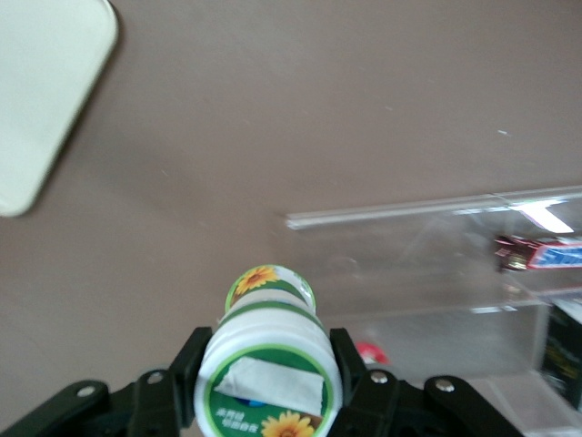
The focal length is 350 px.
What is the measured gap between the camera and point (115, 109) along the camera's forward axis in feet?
1.226

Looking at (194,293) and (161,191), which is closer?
(161,191)

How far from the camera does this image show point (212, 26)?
35.2cm

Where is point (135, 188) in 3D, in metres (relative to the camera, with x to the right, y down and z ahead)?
(-0.180, -0.034, 0.394)

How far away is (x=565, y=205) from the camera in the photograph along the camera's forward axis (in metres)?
0.383

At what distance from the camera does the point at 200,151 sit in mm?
382

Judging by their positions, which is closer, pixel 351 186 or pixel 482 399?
pixel 482 399

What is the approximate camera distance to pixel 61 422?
8.7cm

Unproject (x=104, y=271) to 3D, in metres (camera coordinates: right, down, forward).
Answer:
(-0.230, 0.063, 0.419)

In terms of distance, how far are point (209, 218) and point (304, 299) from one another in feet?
0.780

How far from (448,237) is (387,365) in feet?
0.578

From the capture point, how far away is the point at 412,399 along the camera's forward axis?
3.99 inches

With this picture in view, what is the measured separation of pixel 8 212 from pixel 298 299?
40.6cm

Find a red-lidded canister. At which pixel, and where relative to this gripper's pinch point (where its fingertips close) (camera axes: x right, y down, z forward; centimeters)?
(369, 352), offset (7.8, 6.9, 16.4)

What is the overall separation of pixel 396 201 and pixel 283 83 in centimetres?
17.6

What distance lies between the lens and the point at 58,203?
1.312 ft

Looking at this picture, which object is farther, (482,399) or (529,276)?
(529,276)

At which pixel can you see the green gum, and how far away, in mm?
(269, 365), 126 mm

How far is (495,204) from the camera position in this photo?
1.266 feet
